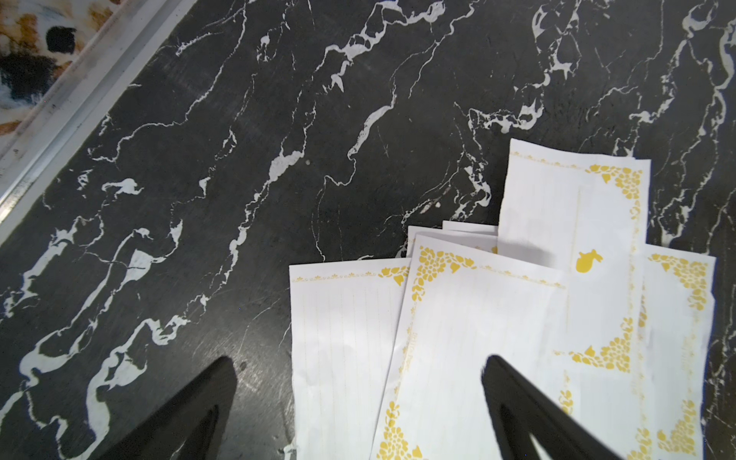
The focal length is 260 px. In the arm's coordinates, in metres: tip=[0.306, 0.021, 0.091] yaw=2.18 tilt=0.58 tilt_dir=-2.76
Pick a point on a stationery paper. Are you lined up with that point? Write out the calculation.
Stationery paper: at (346, 296)
Where the gripper would land: (343, 316)
Error right in the picture: about 0.002 m
Error up in the picture: about 0.013 m
Picture right, in the arm's axes = (cos(yaw), sin(yaw)) = (cos(2.18), sin(2.18)) = (-0.572, 0.820)
Picture up, in the arm's axes = (-sin(yaw), cos(yaw)) = (-0.820, -0.572)
Move = error right * picture right + error up * picture up = 0.002 * (-0.572, 0.820) + 0.013 * (-0.820, -0.572) = (-0.012, -0.006) m
New position = tip + move = (0.306, 0.021) + (-0.012, -0.006) = (0.294, 0.015) m
Length of the move = sqrt((-0.012)^2 + (-0.006)^2) = 0.013 m
Lined up (within 0.02 m)? 0.013 < 0.02, so yes
